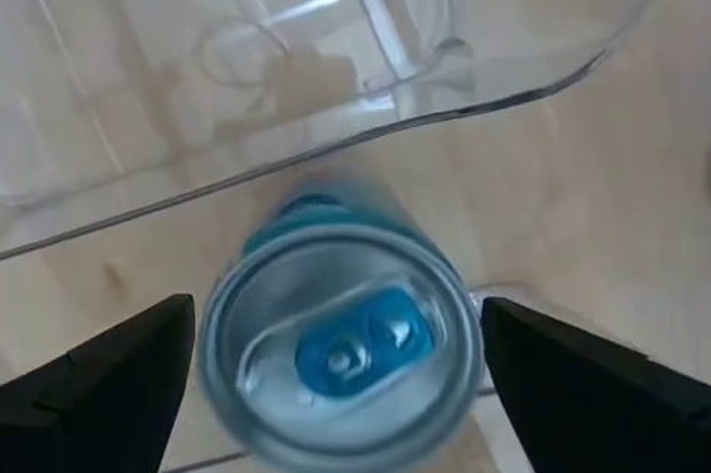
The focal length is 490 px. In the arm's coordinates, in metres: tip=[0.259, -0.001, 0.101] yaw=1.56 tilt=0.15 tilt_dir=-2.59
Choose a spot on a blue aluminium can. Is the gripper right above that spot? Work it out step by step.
Blue aluminium can: pixel (341, 358)
Going straight down, the gripper lands at: (342, 309)
Gap right in the image: about 0.000 m
Gap up in the image: about 0.000 m
Image right, in the arm's axes = (cos(yaw), sin(yaw)) = (cos(1.56), sin(1.56)) = (0.011, 1.000)
Image up, in the arm's axes = (-sin(yaw), cos(yaw)) = (-1.000, 0.011)
Move = gap right * image right + gap up * image up = 0.000 * (0.011, 1.000) + 0.000 * (-1.000, 0.011) = (0.000, 0.000) m
Target = tip + move = (0.259, -0.001) + (0.000, 0.000) = (0.259, -0.001) m
Length of the move = sqrt(0.000^2 + 0.000^2) = 0.000 m
Lined up (within 0.02 m)? 0.000 < 0.02, so yes
